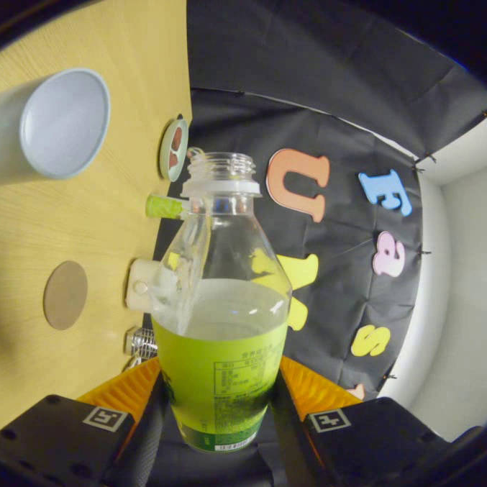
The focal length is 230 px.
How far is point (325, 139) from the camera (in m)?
0.831
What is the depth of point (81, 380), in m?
0.340
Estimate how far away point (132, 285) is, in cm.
54.6
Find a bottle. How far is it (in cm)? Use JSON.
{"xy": [221, 290], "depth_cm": 9.0}
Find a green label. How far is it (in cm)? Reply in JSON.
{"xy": [218, 371], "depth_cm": 8.9}
